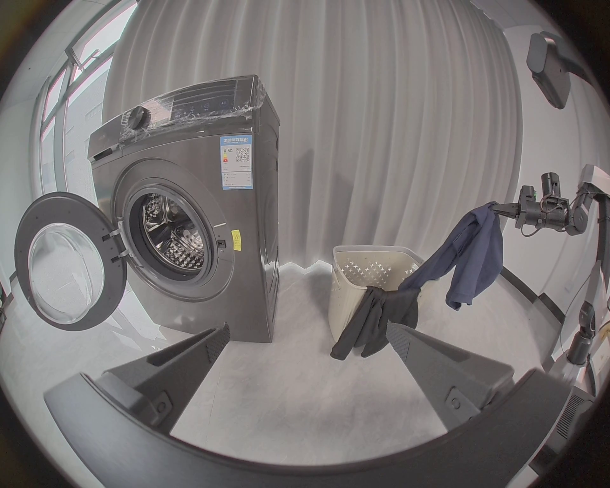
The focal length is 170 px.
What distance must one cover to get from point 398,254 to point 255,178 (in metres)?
0.669

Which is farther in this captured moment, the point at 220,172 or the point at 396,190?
the point at 396,190

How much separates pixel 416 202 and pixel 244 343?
1.237 meters

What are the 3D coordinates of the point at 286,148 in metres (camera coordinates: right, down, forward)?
(-0.093, -0.496, 0.785)

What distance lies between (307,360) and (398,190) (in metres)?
1.033

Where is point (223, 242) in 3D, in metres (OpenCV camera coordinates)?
(-0.203, -0.002, 0.391)

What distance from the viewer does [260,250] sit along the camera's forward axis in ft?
1.315

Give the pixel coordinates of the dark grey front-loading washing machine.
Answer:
(190, 223)

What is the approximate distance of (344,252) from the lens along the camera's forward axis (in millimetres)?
670

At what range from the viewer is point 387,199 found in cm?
89.0

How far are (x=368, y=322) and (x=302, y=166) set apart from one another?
771mm

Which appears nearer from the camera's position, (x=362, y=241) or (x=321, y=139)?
(x=321, y=139)

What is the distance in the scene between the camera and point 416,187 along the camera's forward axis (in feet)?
2.828

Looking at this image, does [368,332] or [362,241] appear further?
[362,241]

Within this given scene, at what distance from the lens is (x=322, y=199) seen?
0.926 m

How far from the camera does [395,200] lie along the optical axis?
3.050 ft

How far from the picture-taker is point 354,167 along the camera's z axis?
802 mm

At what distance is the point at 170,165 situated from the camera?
293 millimetres
